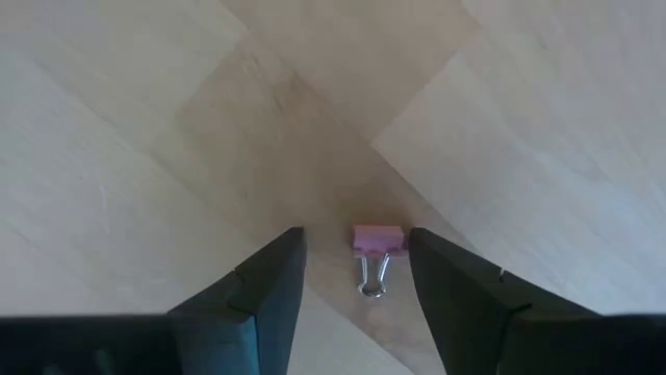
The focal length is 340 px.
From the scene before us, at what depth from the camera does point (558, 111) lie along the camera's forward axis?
98mm

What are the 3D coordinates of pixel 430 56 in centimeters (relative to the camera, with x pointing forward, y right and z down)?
(9.4, 2.8, -3.7)

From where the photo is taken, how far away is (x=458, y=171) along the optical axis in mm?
101

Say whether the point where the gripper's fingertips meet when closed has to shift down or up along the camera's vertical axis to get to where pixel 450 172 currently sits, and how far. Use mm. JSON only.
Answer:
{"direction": "up", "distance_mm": 23}

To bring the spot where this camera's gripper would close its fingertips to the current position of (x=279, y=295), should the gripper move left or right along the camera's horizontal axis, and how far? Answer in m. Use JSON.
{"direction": "left", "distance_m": 0.022}

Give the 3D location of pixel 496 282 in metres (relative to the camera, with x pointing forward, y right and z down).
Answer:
(0.066, 0.033, 0.019)

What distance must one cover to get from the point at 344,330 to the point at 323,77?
0.265ft

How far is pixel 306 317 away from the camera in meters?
0.110

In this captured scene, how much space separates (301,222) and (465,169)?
5.2cm

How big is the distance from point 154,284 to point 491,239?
108 mm

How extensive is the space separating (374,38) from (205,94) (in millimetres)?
50

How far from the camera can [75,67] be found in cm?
9.2

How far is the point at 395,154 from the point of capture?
3.93 inches

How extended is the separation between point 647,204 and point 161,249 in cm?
15.3

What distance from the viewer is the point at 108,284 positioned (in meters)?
0.106

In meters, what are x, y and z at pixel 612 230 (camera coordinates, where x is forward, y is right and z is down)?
(0.107, 0.090, 0.014)

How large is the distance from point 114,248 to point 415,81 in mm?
104

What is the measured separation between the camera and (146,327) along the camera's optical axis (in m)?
0.035

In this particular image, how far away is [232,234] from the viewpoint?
104 mm

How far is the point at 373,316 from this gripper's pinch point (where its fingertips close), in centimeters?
2.4

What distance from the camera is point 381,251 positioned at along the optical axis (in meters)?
0.104

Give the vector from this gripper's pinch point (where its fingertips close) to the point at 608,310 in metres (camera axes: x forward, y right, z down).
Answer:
(0.004, 0.083, 0.023)
